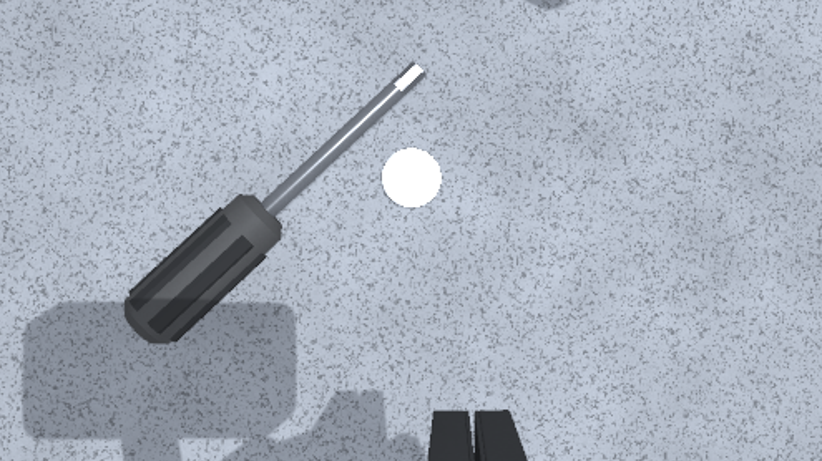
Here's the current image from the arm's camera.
Before approaching the coin at x=411, y=178, how far must I move horizontally and vertically to be lined up? A rough figure will do. Don't use digits. Answer: left: twelve millimetres; up: eighteen millimetres
Question for the scene: gripper goes 60 millimetres ahead in its facing direction — is the coin at x=411, y=178 still beyond it? (Y/N) Answer: Y
The screwdriver at x=238, y=236 - right of the hand or not? (Y/N) Answer: N
